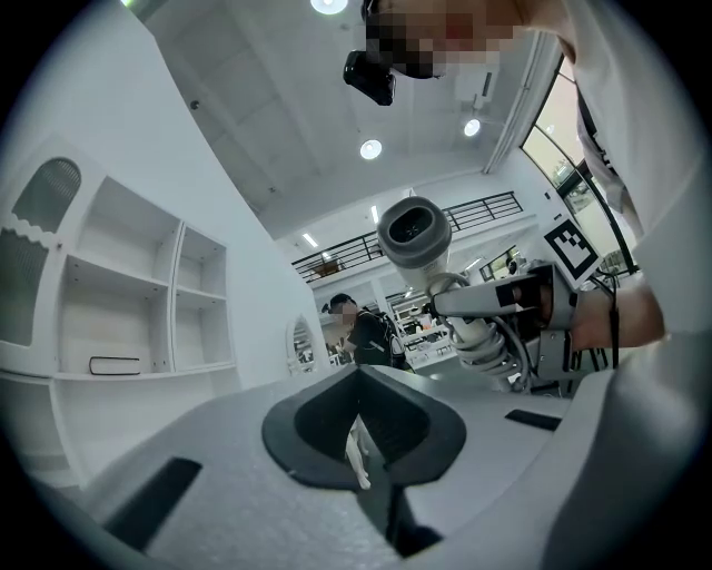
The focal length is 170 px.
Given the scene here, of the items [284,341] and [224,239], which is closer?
[224,239]

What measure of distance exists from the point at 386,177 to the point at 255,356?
4698 millimetres

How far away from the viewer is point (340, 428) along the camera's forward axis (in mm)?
82

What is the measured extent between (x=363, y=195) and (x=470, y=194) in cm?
307.9

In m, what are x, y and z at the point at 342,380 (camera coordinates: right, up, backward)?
(-0.008, -0.053, -0.086)

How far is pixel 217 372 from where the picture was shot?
2.108 ft

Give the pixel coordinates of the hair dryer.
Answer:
(414, 232)

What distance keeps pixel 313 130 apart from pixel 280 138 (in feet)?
2.484

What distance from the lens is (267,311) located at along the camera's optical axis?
1345 millimetres

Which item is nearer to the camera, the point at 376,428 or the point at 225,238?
the point at 376,428

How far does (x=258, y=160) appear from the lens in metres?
3.185

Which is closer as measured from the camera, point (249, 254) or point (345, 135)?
point (249, 254)

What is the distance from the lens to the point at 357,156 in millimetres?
3780

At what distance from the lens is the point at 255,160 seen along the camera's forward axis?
3.155m

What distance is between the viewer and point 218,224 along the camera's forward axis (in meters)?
1.001

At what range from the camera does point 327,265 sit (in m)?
4.071

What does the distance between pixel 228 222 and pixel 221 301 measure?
2.701 ft

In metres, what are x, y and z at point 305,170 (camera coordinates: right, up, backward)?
(-1.352, 3.013, -3.824)
